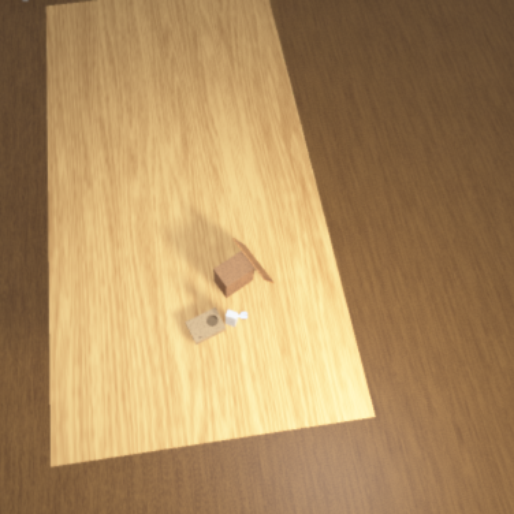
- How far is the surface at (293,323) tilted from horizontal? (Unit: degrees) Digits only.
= 0
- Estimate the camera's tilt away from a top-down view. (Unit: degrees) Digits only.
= 22
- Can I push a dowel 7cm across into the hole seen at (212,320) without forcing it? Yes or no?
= No.
